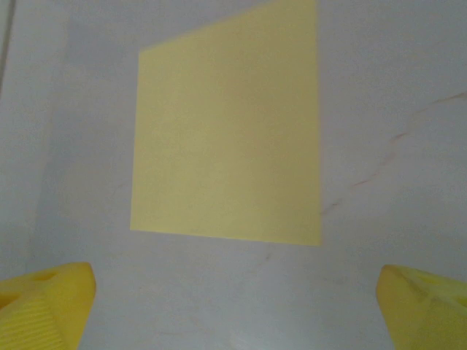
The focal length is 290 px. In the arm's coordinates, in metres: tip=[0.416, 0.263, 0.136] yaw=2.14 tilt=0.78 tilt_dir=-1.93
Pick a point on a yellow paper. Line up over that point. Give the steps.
Yellow paper: at (226, 138)
Going straight down, the gripper lands at: (324, 245)
Offset right in the picture ≈ -0.079 m
Offset up in the picture ≈ 0.085 m
Picture right, in the arm's axes = (cos(yaw), sin(yaw)) = (cos(2.14), sin(2.14)) = (-0.539, 0.842)
Picture up, in the arm's axes = (-sin(yaw), cos(yaw)) = (-0.842, -0.539)
Move = offset right × picture right + offset up × picture up = -0.079 × (-0.539, 0.842) + 0.085 × (-0.842, -0.539) = (-0.029, -0.112) m
Target = tip + move = (0.416, 0.263) + (-0.029, -0.112) = (0.387, 0.151) m
Distance to move = √((-0.029)² + (-0.112)²) = 0.116 m
Already lined up (within 0.02 m)? 0.116 ≥ 0.02, so no
